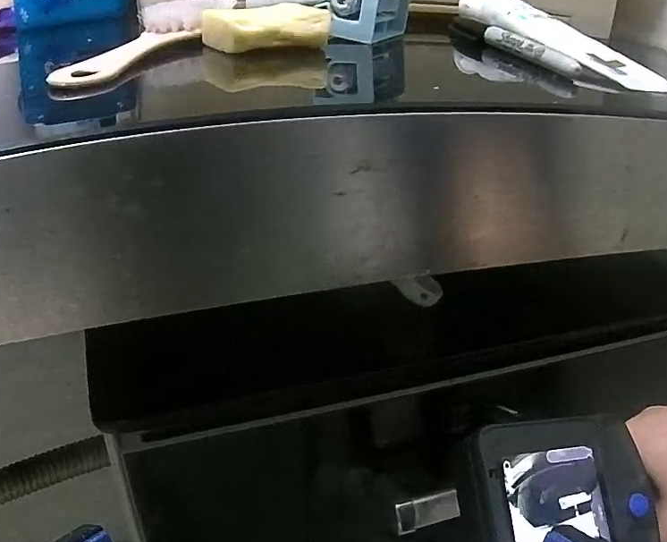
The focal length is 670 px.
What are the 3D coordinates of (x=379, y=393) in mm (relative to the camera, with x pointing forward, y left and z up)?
(383, -27, -71)

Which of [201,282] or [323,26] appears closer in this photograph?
[201,282]

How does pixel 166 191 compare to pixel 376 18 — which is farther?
pixel 376 18

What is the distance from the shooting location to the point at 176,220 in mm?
221

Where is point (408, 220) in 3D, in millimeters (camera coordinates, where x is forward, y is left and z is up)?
(254, -28, 20)

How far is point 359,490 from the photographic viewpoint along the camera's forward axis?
0.412 metres

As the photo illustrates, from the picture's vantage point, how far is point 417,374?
38.7cm

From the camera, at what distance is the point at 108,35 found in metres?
0.374

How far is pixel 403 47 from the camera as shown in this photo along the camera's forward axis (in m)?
0.339

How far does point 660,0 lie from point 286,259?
454 millimetres

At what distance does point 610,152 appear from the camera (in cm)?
27.4

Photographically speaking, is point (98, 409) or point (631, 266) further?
point (631, 266)

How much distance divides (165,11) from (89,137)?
0.528ft

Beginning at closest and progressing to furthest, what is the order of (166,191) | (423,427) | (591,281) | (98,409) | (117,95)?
(166,191)
(117,95)
(98,409)
(423,427)
(591,281)

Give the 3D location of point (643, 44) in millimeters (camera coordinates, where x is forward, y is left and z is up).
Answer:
(510, -264, 205)

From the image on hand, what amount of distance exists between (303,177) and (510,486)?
0.146 meters

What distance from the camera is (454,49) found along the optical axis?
0.345 m

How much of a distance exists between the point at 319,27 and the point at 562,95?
121mm

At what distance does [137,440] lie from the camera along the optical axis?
0.343m

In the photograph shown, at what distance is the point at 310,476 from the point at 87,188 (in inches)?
9.91

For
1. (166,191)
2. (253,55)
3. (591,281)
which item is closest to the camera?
(166,191)

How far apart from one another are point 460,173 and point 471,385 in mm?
191

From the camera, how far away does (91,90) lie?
25.0 cm
